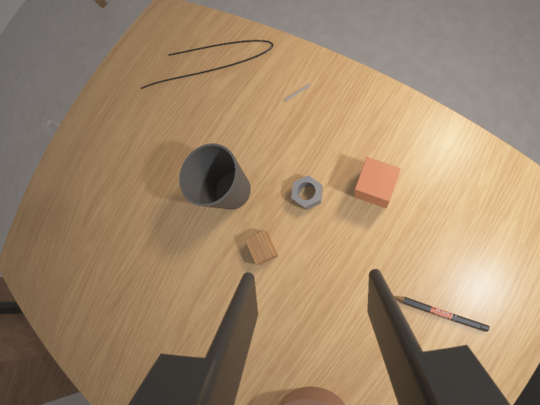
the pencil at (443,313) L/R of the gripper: right
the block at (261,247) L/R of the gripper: left
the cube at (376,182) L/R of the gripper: right
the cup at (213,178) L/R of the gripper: left
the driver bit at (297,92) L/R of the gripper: left
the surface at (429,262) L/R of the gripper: right
